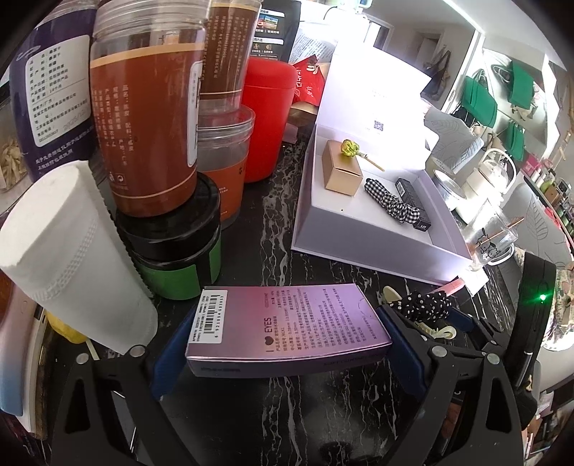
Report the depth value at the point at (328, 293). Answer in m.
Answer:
The point at (328, 293) sits about 0.117 m away.
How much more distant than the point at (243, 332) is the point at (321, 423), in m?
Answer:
Approximately 0.034 m.
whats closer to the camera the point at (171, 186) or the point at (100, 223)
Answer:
The point at (100, 223) is closest.
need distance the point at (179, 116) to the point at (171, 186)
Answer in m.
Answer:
Somewhere around 0.038 m.
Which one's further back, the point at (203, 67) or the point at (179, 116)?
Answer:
It's the point at (203, 67).
